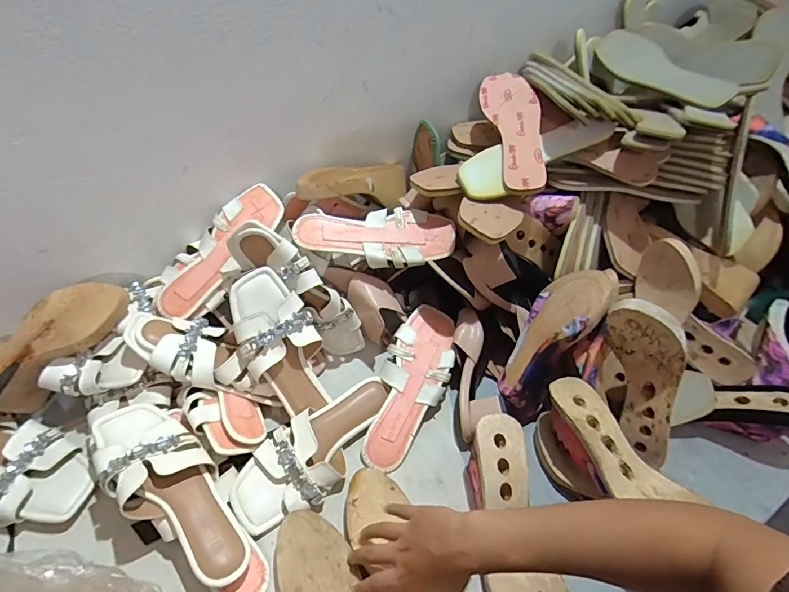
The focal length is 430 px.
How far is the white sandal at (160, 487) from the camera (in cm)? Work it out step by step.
Edge pixels: (107, 413), (237, 579)
Physical size ≈ 24.0 cm
Size in pixels = √((237 − 107)² + (579 − 413)²) = 211 px
Distance = focal length × physical size ÷ size in pixels = 430 × 24.0 ÷ 211 = 48.9 cm
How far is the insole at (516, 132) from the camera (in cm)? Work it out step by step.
Edge pixels: (500, 74), (537, 191)
Physical size ≈ 18.7 cm
Size in pixels = √((537 − 500)² + (191 − 74)²) = 123 px
Distance = focal length × physical size ÷ size in pixels = 430 × 18.7 ÷ 123 = 65.4 cm
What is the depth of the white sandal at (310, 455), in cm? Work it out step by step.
Edge pixels: (381, 379), (241, 526)
Physical size ≈ 26.3 cm
Size in pixels = √((381 − 241)² + (526 − 379)²) = 203 px
Distance = focal length × physical size ÷ size in pixels = 430 × 26.3 ÷ 203 = 55.7 cm
